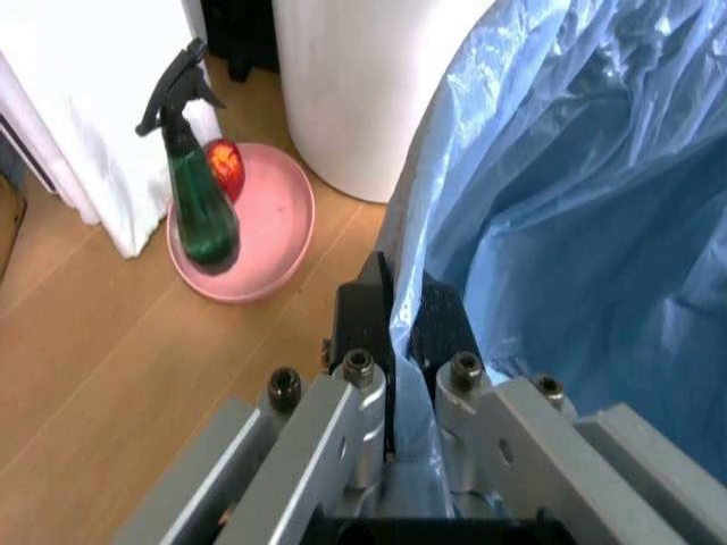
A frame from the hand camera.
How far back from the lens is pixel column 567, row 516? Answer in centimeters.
about 6.3 cm
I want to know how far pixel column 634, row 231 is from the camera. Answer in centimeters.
about 20.1 cm
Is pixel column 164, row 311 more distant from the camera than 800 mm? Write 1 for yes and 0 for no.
0
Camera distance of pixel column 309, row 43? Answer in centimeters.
about 45.4 cm
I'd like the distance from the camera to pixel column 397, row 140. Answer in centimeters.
about 50.6 cm
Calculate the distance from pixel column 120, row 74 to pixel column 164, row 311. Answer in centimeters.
about 22.6 cm
